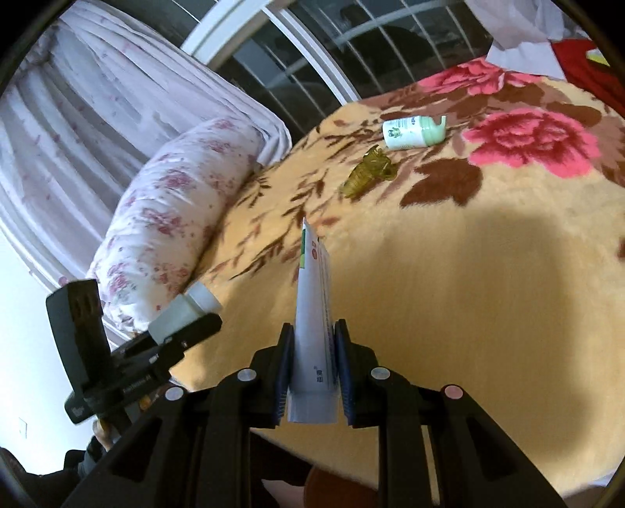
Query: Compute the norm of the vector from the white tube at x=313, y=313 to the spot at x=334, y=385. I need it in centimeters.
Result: Around 4cm, point to point.
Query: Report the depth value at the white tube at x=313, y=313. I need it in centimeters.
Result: 12cm or so.
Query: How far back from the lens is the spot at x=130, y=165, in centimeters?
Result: Looks like 75cm.
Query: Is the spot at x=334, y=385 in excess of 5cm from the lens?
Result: yes
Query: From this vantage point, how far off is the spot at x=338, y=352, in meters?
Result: The camera is 0.10m from the spot at x=338, y=352.
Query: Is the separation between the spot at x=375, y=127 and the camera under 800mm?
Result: yes
